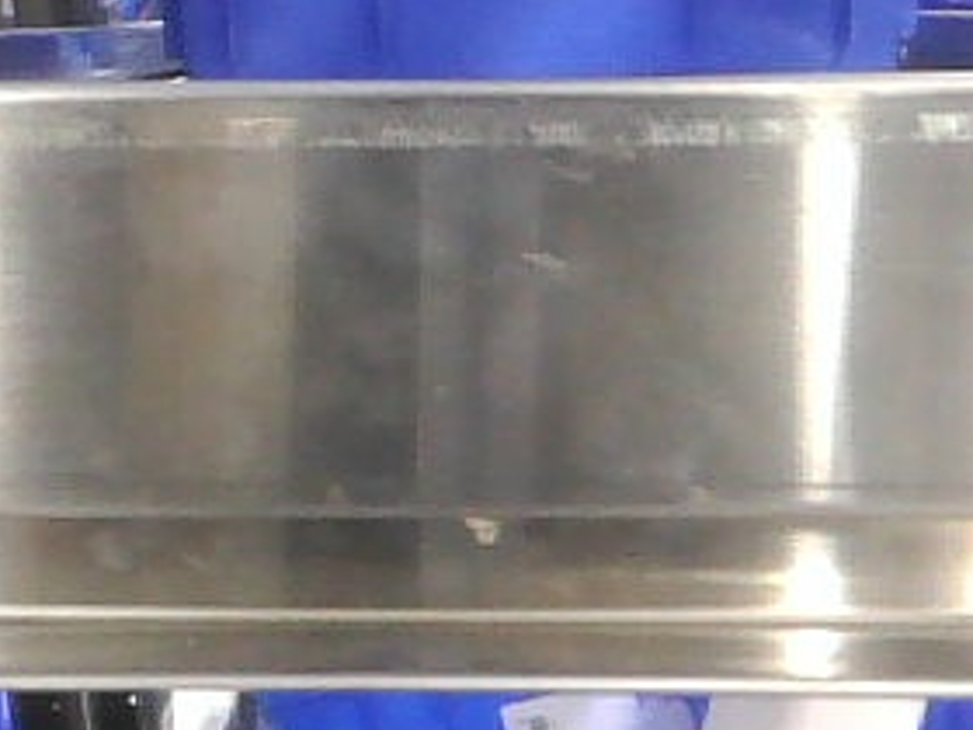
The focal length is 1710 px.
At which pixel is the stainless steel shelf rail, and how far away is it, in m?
(745, 380), 0.272 m
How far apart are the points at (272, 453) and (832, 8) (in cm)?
54.8
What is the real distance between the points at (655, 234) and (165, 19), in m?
0.555
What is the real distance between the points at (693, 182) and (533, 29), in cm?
51.2
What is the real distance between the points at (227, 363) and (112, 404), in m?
0.020
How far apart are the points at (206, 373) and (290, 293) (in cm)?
1.9
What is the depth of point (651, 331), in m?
0.271
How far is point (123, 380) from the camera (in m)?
0.276
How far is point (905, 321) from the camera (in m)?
0.268
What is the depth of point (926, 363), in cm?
27.0
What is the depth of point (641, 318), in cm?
27.0
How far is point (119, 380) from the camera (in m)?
0.276
